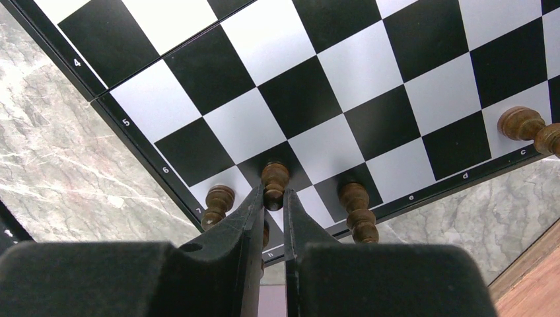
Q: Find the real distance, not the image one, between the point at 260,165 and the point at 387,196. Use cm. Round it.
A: Just about 8 centimetres.
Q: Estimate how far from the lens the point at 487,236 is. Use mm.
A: It's roughly 206 millimetres from the lens.
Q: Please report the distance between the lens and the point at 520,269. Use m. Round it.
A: Maybe 0.21 metres.
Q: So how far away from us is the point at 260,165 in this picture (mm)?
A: Around 157 millimetres.
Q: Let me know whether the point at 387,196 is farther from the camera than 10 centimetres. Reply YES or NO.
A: YES
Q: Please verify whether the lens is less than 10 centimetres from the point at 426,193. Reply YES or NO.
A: NO
